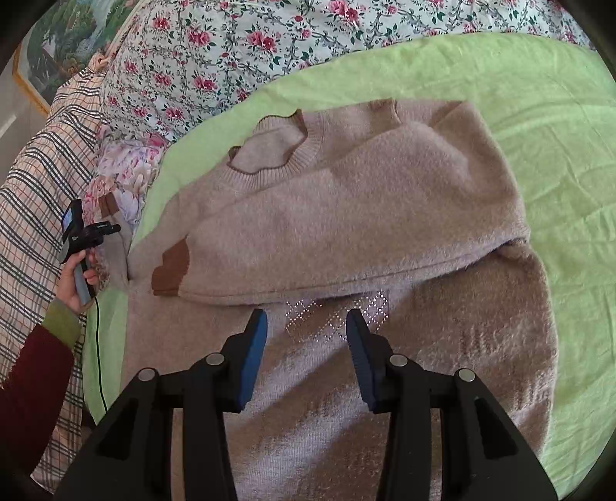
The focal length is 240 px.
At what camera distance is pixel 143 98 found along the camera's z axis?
381mm

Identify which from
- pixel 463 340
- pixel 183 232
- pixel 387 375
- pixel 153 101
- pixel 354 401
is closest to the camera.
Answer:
pixel 387 375

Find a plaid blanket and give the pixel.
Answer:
(34, 185)

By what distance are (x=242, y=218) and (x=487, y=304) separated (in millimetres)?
243

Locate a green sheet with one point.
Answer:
(519, 96)

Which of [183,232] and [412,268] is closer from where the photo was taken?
[412,268]

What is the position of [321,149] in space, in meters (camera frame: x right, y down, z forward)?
(0.018, -0.118, 0.249)

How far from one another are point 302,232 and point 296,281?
0.182ft

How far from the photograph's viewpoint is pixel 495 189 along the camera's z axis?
0.404 ft

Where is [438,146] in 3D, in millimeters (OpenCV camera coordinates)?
(114, -93, 166)

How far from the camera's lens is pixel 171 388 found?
0.065m

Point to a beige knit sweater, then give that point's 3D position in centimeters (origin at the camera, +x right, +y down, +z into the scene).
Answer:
[346, 216], at (3.4, -3.3, 19.7)

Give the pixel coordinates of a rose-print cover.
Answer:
[250,42]

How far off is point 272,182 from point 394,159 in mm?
142

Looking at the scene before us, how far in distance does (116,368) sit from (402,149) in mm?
506

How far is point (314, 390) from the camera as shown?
14.1cm

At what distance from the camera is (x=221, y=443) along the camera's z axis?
4.5cm

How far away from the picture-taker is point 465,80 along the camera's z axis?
0.175 m

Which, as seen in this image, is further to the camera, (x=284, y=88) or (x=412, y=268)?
(x=284, y=88)

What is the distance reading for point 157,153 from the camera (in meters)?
0.517

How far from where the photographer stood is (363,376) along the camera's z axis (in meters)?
0.079
